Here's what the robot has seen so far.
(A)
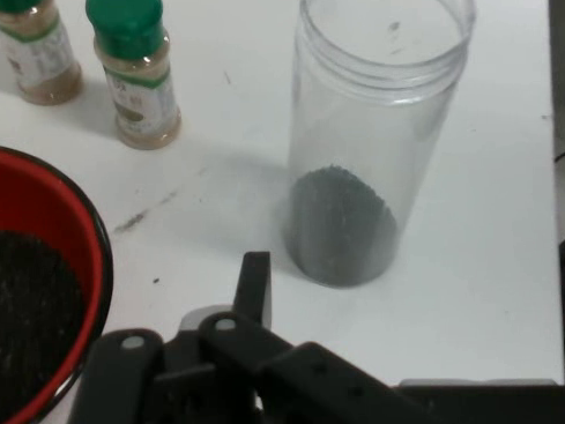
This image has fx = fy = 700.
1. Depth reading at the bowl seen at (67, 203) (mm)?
335 mm
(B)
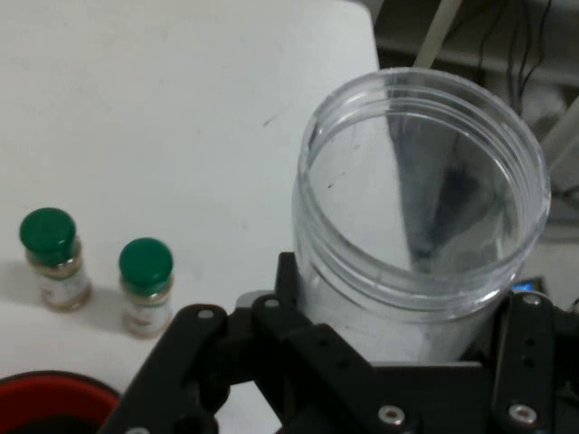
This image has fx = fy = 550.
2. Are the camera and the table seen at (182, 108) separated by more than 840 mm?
no
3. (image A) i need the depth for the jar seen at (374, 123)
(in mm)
258 mm
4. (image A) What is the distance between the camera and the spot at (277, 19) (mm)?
477 mm
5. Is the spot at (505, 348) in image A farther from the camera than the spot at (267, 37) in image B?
no
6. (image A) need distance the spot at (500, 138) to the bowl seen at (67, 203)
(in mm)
261 mm
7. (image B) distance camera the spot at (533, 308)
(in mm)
140 mm
